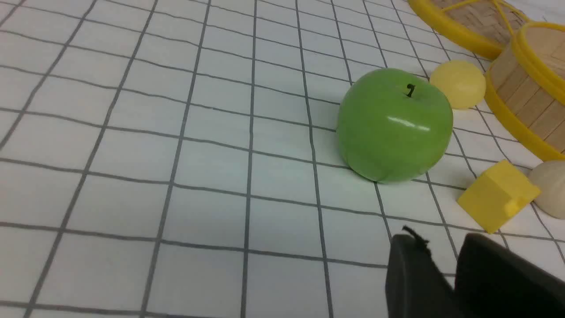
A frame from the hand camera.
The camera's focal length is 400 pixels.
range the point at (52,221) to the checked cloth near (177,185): 7 centimeters
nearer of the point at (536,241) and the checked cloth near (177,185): The checked cloth near (177,185)
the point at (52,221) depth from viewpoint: 20 centimeters
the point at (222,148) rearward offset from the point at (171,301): 8 centimeters
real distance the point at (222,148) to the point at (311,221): 8 centimeters
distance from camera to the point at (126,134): 25 centimeters
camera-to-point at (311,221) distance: 25 centimeters
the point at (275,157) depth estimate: 28 centimeters
